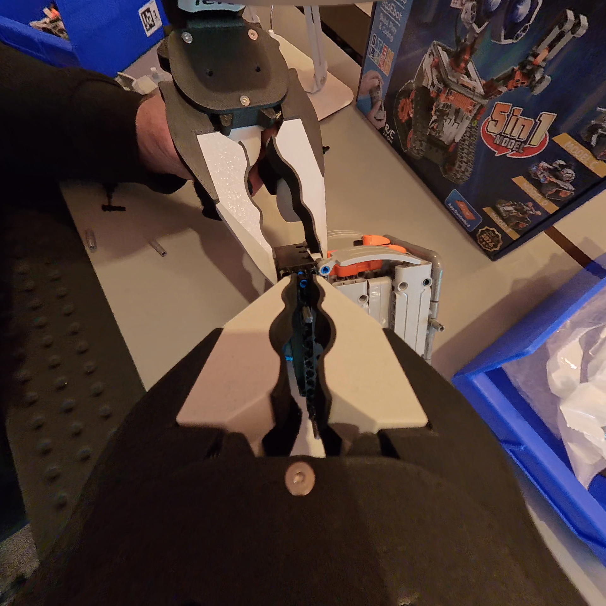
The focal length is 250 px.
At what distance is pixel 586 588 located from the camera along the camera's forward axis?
205 millimetres

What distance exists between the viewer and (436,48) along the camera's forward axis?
0.852ft

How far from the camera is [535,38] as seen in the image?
0.195 m

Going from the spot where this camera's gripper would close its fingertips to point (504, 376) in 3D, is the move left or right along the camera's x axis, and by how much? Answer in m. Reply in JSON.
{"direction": "right", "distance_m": 0.207}

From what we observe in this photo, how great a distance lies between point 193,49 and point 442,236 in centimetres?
30.5

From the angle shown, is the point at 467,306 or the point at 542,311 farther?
the point at 467,306

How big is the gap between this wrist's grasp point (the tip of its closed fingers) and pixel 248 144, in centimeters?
11.2

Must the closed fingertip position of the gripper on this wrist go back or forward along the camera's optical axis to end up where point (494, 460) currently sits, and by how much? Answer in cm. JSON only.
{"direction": "back", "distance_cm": 9.6}

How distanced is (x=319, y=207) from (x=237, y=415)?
0.151m

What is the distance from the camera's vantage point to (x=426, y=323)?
171 millimetres

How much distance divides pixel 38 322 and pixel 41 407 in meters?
0.079

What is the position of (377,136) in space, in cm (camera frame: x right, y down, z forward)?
(11.1, -25.0, 38.2)

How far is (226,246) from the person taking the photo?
302 millimetres

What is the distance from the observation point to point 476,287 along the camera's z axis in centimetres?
30.0

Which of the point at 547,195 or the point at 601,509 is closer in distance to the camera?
the point at 601,509

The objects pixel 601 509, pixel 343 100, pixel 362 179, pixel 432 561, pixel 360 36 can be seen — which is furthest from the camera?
pixel 360 36

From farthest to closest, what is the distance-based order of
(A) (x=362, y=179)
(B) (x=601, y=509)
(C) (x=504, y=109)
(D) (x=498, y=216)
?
1. (A) (x=362, y=179)
2. (D) (x=498, y=216)
3. (C) (x=504, y=109)
4. (B) (x=601, y=509)

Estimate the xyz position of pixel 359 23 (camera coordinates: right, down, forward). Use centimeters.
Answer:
(10.9, -53.7, 48.8)

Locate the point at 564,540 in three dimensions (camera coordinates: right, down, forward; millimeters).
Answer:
(222, 201, 215)

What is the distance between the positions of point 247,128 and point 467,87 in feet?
0.760

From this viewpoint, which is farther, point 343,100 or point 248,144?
point 343,100

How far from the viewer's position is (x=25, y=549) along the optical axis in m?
0.826

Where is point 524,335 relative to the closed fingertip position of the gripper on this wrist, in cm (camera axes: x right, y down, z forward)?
(17.8, 4.1, 5.2)

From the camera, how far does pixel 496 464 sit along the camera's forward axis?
5.6 centimetres

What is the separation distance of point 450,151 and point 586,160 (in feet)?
0.412

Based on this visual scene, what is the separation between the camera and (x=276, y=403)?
70 millimetres

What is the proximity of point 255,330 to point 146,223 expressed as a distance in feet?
0.966
